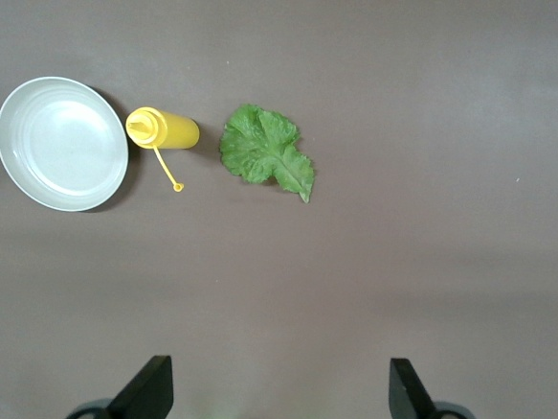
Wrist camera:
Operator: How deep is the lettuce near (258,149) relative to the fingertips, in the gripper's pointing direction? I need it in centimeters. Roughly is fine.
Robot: roughly 42 centimeters
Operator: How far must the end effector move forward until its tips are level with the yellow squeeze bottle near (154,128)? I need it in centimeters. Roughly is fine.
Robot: roughly 28 centimeters
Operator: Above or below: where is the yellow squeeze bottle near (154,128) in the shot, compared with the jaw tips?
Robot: above
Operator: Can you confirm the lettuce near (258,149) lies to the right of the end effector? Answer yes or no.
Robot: no
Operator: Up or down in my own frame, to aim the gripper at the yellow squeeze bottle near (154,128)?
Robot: up
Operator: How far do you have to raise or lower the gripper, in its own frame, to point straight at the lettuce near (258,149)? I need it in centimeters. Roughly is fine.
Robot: up 14 centimeters
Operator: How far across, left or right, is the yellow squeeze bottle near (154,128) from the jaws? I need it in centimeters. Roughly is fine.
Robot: left 16 centimeters
